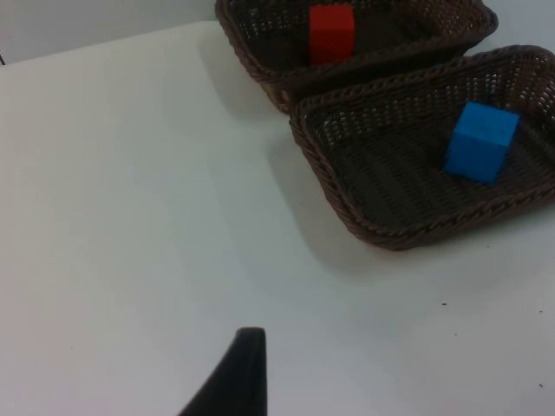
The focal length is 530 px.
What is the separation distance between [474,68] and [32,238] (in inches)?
18.50

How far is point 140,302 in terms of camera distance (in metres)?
0.454

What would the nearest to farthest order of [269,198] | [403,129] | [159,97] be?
[269,198] → [403,129] → [159,97]

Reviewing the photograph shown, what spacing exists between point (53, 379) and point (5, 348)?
0.052 meters

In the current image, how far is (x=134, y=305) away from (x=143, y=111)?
0.853 feet

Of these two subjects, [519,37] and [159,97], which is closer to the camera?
[159,97]

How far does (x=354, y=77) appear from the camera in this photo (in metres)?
0.566

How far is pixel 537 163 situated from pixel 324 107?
8.51 inches

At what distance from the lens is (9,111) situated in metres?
0.622

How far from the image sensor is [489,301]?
0.447 m

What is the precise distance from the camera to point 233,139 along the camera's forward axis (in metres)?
0.583

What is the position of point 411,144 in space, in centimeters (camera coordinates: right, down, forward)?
(13.4, -7.6, 55.1)

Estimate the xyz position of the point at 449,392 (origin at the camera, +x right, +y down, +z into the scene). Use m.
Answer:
(0.125, 0.130, 0.399)

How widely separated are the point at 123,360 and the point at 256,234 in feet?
0.523

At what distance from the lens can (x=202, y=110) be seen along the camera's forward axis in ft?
2.023

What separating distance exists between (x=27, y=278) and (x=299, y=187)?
264 millimetres

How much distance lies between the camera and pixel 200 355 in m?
0.422

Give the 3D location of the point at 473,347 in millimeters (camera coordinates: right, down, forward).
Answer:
(151, 101, 421)

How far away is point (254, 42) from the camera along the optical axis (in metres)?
0.669

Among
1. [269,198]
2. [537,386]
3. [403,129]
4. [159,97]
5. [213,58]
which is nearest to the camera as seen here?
[537,386]

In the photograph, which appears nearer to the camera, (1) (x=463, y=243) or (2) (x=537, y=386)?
(2) (x=537, y=386)

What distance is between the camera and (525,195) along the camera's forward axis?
0.439 m

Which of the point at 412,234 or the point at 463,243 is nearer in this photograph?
the point at 412,234
